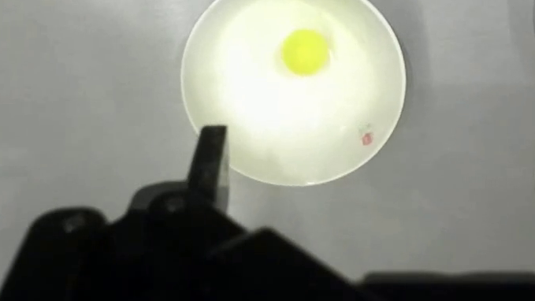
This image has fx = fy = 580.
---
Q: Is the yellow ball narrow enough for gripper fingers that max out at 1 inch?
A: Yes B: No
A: B
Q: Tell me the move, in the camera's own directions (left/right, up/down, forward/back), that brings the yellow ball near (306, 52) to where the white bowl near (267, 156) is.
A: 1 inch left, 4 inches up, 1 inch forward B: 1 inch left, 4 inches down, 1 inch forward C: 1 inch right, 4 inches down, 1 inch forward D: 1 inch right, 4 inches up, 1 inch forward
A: B
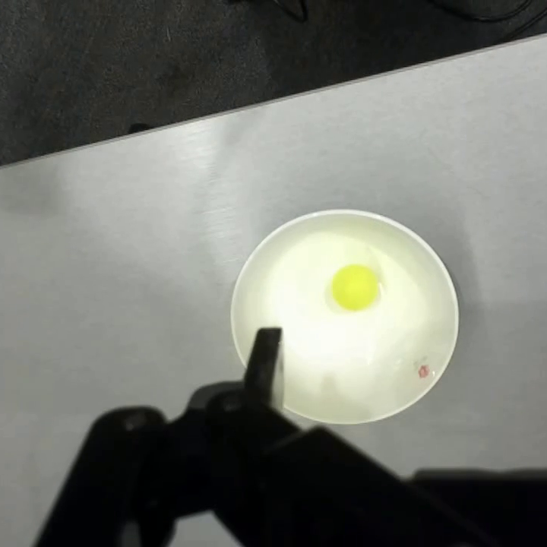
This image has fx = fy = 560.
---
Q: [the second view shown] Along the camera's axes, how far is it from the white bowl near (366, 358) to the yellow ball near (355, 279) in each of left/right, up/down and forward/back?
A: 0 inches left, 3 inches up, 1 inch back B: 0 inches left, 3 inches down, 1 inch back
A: A
